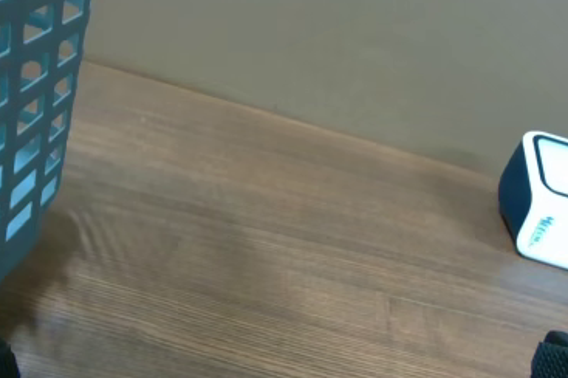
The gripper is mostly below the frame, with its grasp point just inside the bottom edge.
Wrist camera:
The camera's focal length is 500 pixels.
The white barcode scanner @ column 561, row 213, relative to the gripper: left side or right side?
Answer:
Right
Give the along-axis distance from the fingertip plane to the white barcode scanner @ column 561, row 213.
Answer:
Approximately 32.8 centimetres
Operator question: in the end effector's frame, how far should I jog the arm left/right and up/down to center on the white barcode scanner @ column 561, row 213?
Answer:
25.6 centimetres to the right / 15.2 centimetres down
